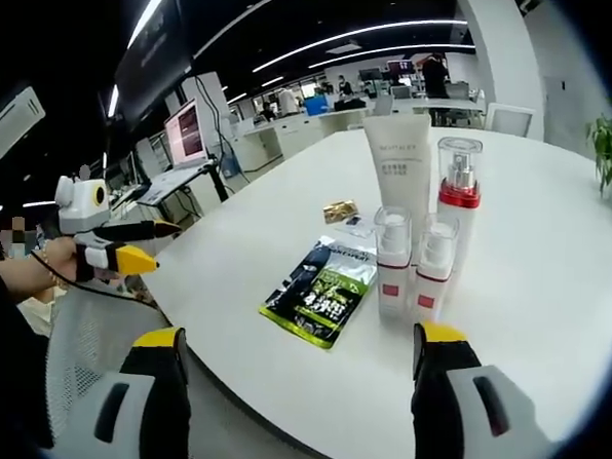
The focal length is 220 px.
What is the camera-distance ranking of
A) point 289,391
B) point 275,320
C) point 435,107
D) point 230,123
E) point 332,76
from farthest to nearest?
point 332,76, point 230,123, point 435,107, point 275,320, point 289,391

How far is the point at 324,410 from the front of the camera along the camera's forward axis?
0.146m

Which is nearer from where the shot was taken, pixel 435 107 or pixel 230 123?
pixel 435 107

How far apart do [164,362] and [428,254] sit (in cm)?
16.9

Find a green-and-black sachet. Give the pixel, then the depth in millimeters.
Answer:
(319, 290), 269 millimeters

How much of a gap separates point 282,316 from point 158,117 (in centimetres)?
582.9

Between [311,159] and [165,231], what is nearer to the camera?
[165,231]

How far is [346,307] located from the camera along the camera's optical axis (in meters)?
0.237

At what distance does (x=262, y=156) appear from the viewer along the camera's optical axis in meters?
3.770

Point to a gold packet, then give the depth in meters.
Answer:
(339, 209), 0.425 meters

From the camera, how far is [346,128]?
278.9 cm

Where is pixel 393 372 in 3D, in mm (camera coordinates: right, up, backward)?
(84, -133, -159)

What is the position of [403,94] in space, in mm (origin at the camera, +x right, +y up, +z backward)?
(1838, 2531, -3219)

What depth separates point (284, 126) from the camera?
2.825 metres

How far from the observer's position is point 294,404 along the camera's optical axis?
157mm

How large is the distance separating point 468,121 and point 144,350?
3.808 meters

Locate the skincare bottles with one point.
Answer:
(417, 264)

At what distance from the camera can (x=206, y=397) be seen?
0.176m

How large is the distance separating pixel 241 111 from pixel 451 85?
16.682ft

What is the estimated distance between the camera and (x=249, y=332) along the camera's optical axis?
0.244 metres

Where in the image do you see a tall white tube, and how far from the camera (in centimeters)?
(396, 171), 17.5 centimeters

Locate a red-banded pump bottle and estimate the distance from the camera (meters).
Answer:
(458, 207), 0.143 meters
